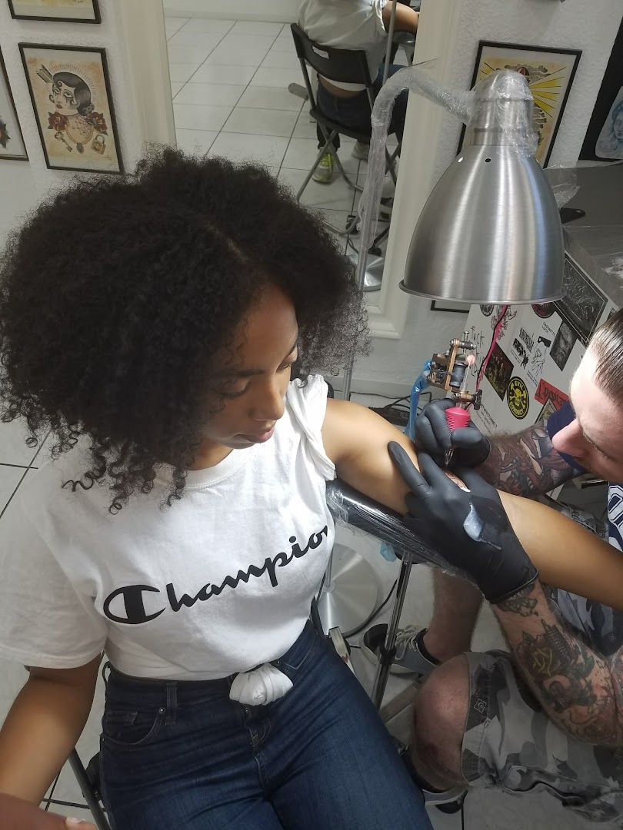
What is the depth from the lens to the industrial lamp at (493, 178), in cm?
68.7
